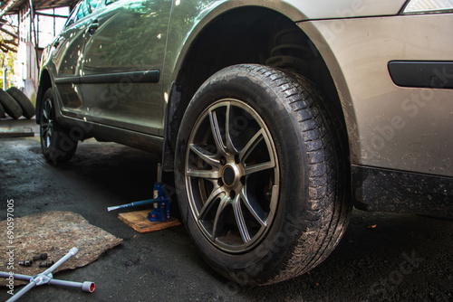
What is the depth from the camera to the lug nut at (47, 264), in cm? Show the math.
Opposite edges: (38, 265), (55, 262)
Real size across the view ≈ 7.9 cm
Size in the image = √((55 − 38)² + (265 − 262)²) = 17 px
Focal length ≈ 360 px
Depth = focal length × real size ÷ size in the image = 360 × 7.9 ÷ 17 = 167.3 cm
